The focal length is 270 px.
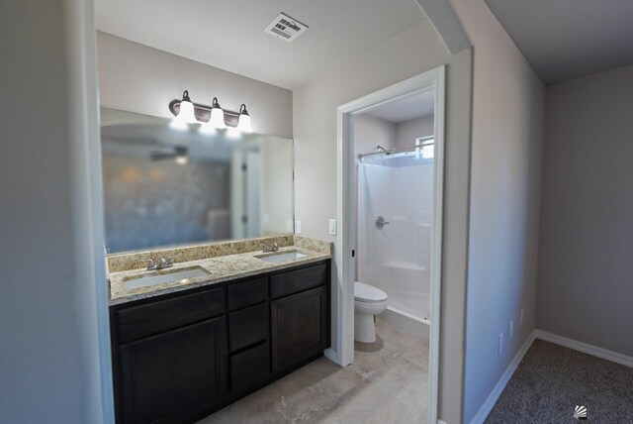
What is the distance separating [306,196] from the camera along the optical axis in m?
2.48

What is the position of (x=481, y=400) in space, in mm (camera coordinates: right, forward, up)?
(998, 1650, -1141)

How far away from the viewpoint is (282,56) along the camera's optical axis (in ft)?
6.54

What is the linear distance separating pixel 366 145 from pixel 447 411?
2580 millimetres

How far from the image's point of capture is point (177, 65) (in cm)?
196

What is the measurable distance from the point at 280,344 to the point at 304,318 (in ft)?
0.84

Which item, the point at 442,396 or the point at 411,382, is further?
the point at 411,382

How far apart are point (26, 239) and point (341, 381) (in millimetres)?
2103

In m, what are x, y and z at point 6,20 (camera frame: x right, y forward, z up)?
(-0.50, 0.44, 0.31)

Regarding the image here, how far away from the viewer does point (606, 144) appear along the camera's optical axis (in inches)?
88.6

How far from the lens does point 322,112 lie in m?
2.29

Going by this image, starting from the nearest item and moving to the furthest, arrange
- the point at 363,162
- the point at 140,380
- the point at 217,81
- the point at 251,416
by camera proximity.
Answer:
the point at 140,380 → the point at 251,416 → the point at 217,81 → the point at 363,162

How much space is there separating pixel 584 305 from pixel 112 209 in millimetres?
3824

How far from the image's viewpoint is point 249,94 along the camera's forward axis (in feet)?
7.59

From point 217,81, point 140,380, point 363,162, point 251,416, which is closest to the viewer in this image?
point 140,380

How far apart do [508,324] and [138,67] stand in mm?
3150

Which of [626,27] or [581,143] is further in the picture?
[581,143]

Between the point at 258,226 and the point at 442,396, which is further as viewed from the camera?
the point at 258,226

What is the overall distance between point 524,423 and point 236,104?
294cm

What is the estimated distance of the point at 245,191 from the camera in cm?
226

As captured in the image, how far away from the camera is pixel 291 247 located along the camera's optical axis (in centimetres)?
257

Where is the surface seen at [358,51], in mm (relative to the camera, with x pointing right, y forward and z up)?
(300, 1943, 1146)

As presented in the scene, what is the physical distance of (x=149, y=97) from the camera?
6.11ft
